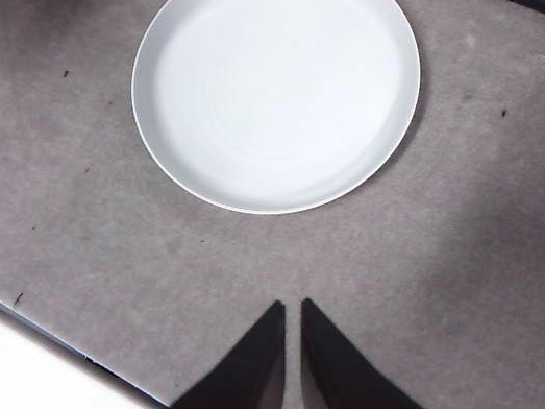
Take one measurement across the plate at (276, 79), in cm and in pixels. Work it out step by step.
Real size ≈ 18.7 cm
Opposite edges: (131, 84), (420, 84)
Size in the image = 420 - 131 = 289 px
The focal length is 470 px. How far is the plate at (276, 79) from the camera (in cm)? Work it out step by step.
Depth = focal length * real size / size in the image = 470 * 18.7 / 289 = 30.4 cm
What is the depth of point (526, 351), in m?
0.265
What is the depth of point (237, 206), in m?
0.288
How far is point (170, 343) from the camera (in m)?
0.285
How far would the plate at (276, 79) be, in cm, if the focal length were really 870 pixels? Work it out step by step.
Depth = focal length * real size / size in the image = 870 * 18.7 / 289 = 56.3 cm
